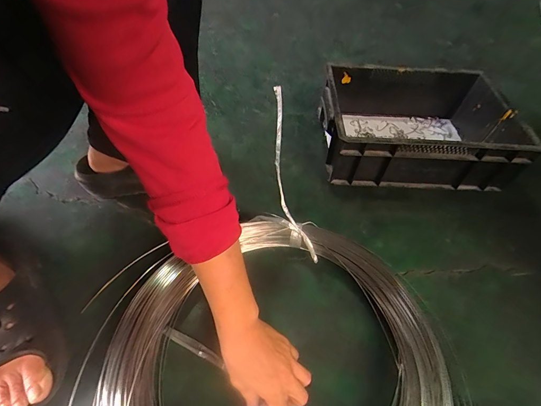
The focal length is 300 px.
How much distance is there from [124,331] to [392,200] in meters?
0.478

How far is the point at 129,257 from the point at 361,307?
370mm

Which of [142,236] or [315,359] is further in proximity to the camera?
[142,236]

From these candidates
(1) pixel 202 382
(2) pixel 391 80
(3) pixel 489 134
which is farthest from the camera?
(2) pixel 391 80

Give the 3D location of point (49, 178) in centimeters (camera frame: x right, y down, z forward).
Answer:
(-42.6, -4.7, 57.6)

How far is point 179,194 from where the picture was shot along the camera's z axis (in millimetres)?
270

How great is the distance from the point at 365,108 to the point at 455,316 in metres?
0.485

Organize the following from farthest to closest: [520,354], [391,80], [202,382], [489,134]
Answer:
[391,80] → [489,134] → [520,354] → [202,382]

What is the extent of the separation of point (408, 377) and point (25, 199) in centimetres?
65.8

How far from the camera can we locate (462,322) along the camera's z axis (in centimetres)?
43.5

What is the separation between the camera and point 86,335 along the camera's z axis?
0.407 m

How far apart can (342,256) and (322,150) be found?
0.267 m

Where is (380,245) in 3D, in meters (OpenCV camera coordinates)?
(0.183, 0.071, 0.502)

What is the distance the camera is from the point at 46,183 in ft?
1.875

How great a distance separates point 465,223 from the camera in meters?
0.536

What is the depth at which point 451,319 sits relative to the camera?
43.5cm

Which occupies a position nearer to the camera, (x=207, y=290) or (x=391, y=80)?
(x=207, y=290)

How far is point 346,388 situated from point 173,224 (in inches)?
11.89

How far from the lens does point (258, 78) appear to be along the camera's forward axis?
785 mm

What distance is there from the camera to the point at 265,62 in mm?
845

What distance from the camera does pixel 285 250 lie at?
492 mm

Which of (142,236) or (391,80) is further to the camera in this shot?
(391,80)

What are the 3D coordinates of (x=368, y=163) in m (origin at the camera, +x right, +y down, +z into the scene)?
(0.169, -0.068, 0.516)
